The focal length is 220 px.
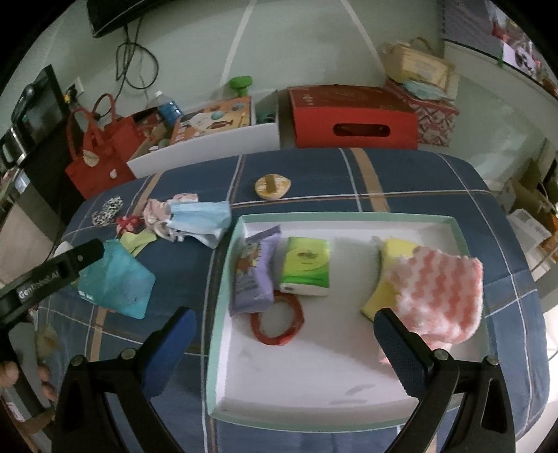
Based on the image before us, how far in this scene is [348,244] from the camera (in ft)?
0.848

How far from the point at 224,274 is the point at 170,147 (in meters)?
0.389

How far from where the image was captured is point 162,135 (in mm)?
586

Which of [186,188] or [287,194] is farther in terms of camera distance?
[186,188]

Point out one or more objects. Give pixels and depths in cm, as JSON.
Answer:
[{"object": "pink-white cloth", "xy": [440, 292], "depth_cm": 13.5}, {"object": "green tissue pack", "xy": [307, 266], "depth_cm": 21.3}, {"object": "yellow sponge", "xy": [383, 258], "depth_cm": 21.7}, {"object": "red box", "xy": [352, 117], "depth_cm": 42.9}, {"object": "white tray", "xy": [348, 217], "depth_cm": 25.3}, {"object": "purple packet", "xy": [254, 275], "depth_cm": 20.8}]

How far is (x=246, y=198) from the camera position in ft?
1.083

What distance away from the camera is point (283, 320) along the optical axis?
0.217m

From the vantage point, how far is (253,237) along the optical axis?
26.0 centimetres

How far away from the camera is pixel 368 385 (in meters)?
0.169

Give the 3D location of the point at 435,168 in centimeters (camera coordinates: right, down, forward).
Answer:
(30.6, -15.6, 32.8)

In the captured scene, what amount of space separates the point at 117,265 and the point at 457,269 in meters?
0.336

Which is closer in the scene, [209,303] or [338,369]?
[338,369]

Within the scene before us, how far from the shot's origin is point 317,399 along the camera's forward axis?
0.170 m

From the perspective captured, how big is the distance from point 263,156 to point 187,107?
48.9 cm

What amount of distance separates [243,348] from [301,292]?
0.087 metres

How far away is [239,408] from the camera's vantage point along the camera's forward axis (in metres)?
0.170

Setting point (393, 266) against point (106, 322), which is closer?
point (393, 266)

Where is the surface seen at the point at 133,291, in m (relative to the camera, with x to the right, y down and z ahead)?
(-0.189, 0.057, 0.220)
